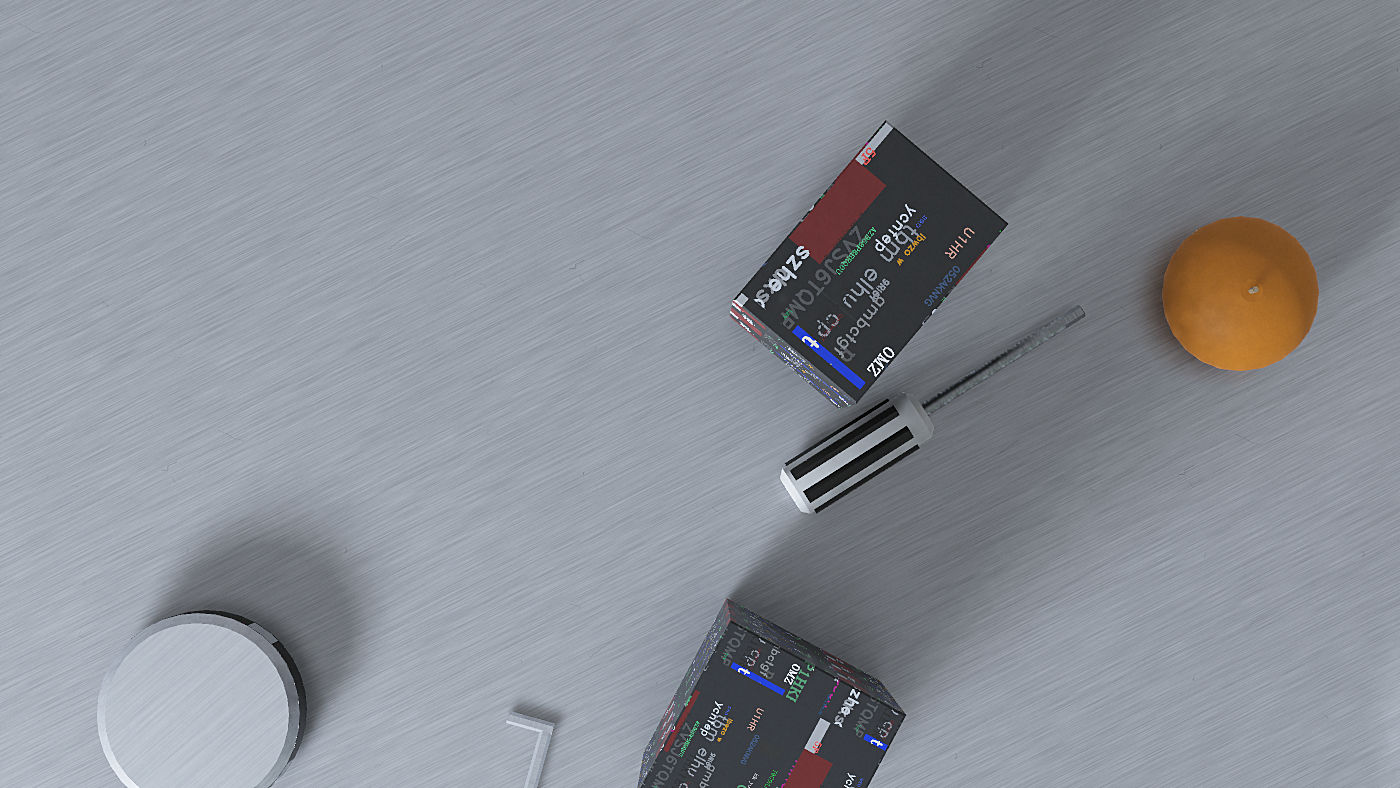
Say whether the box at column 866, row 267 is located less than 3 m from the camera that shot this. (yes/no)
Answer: yes
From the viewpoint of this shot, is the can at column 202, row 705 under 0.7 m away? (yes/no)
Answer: no
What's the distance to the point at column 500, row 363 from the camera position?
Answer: 1.48 m
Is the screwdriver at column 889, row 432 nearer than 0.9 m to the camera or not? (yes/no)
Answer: no
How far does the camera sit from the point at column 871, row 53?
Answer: 1.48 m
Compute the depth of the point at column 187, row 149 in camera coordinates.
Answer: 1.48 m
